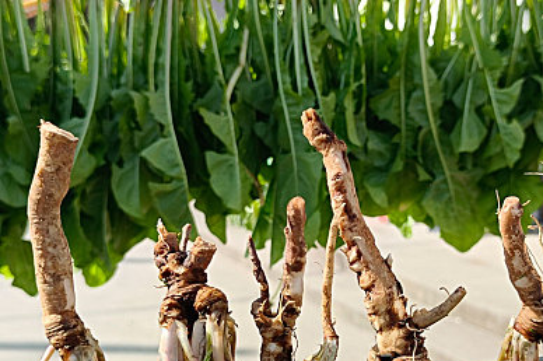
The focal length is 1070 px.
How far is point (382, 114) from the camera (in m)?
0.692
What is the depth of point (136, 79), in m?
0.676
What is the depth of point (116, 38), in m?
0.682
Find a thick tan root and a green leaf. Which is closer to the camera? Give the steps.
Thick tan root: pixel (53, 239), depth ≈ 42.2 cm
Green leaf: pixel (455, 210), depth ≈ 69.5 cm
Compare the depths: 42.2 < 69.5
Closer to the camera: thick tan root
